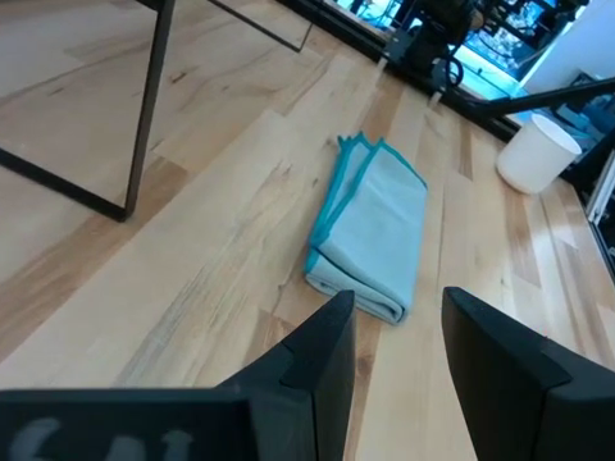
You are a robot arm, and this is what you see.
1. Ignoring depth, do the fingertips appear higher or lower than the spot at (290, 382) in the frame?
The fingertips are higher in the frame.
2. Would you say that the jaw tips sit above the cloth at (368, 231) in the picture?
No.
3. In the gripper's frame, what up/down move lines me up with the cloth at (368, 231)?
Move 62 mm down.
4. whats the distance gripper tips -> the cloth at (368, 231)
About 243 mm straight-line.
